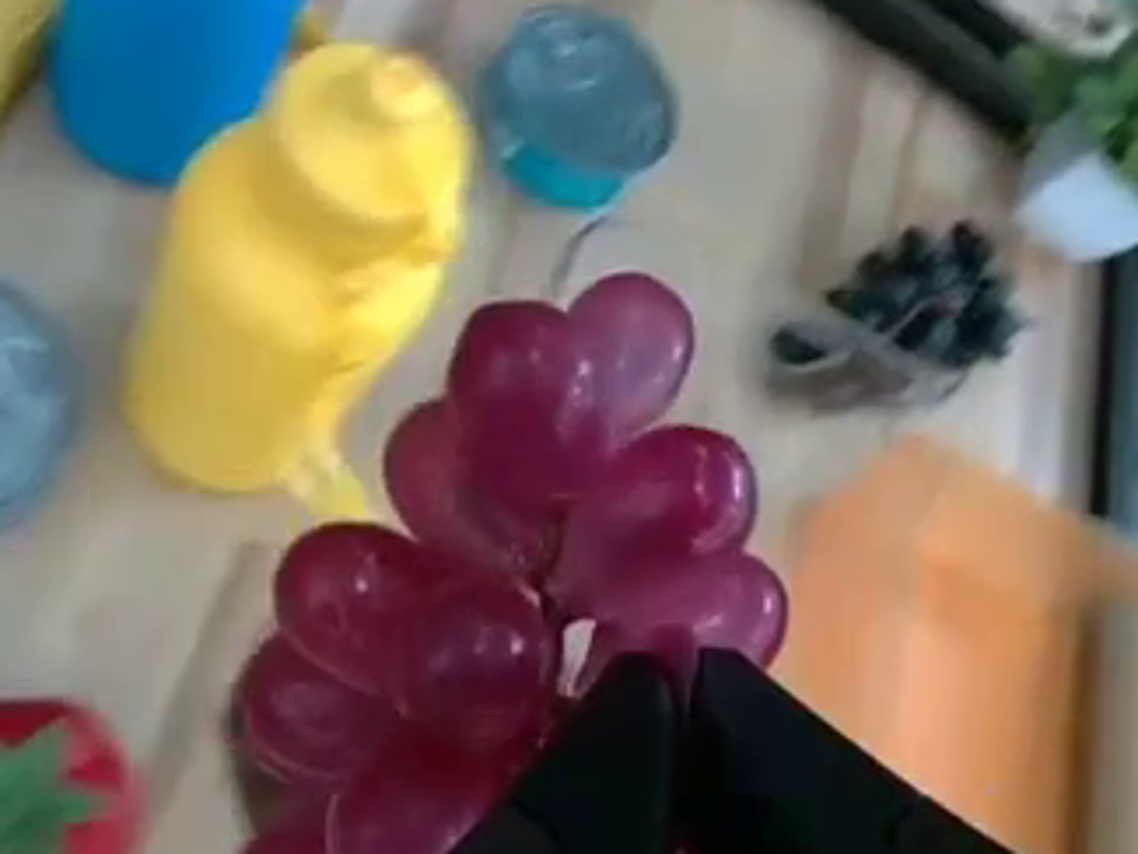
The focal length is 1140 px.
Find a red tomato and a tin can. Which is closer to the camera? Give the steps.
Red tomato: pixel (15, 806), depth ≈ 29.2 cm
Tin can: pixel (576, 92), depth ≈ 49.0 cm
Depths: 29.2 < 49.0
Closer: red tomato
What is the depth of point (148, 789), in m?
0.363
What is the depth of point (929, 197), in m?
0.633
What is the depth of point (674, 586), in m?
0.120
